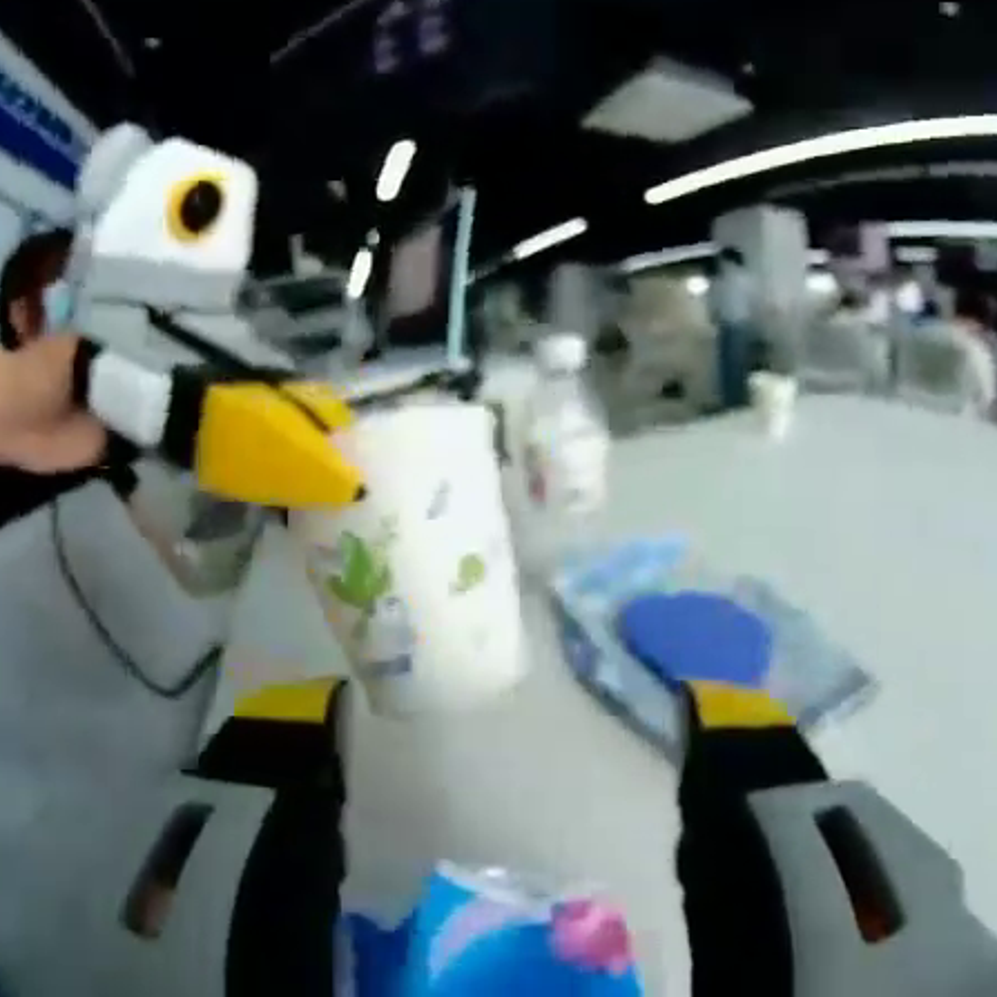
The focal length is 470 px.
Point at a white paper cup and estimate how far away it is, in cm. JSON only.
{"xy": [411, 572], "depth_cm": 12.4}
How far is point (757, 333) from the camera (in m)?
3.11
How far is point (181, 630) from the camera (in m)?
0.28
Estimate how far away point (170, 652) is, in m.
0.26
